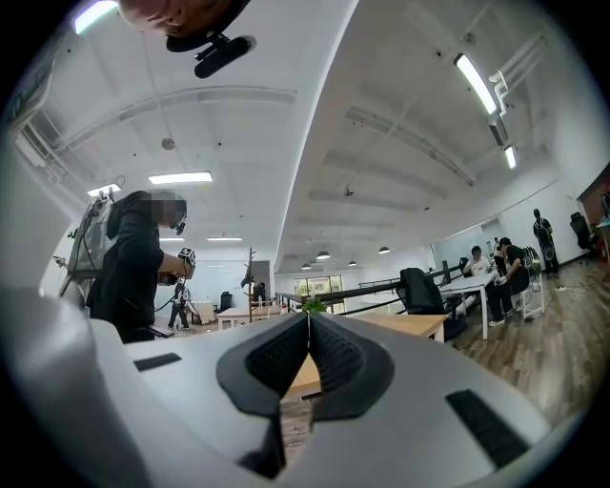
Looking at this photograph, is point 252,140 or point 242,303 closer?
point 252,140

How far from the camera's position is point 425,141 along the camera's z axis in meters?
1.975

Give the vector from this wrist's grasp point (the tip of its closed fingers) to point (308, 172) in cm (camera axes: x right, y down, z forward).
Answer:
(0.7, -72.0, 118.4)

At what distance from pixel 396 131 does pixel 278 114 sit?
197.4cm

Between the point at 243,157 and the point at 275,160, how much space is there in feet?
2.242

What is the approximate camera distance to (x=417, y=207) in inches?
188.71

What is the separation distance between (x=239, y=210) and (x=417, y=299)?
4.975 m

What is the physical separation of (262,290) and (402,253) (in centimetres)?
665.5

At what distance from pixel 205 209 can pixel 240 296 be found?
3.414 meters

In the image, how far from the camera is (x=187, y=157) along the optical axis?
2.216 meters

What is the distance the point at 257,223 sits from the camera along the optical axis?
538.1 centimetres

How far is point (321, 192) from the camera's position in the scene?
386.2cm

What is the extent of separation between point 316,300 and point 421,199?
550.7 centimetres

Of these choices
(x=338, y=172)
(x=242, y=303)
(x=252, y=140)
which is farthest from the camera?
(x=242, y=303)

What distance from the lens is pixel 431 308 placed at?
1295mm

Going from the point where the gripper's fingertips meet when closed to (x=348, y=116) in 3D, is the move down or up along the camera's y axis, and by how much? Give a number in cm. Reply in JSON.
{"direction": "up", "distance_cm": 192.7}

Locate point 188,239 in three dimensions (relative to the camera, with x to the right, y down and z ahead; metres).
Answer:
(-5.256, -0.106, 5.255)

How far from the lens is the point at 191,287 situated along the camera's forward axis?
15.060ft

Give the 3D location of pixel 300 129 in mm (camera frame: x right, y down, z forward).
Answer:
(-134, -1995, 2163)

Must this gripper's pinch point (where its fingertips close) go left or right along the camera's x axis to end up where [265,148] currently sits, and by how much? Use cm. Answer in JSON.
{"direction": "left", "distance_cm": 83.1}

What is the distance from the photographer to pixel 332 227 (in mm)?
5781

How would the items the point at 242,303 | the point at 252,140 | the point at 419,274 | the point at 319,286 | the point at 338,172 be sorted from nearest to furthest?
the point at 419,274 < the point at 252,140 < the point at 338,172 < the point at 242,303 < the point at 319,286

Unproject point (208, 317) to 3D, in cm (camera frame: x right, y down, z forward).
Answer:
(-323.7, 245.5, 380.7)

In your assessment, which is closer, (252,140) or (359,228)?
(252,140)

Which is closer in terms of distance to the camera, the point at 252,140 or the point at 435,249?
the point at 252,140

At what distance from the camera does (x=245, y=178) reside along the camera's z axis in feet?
10.441

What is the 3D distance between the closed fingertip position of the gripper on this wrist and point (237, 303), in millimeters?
5956
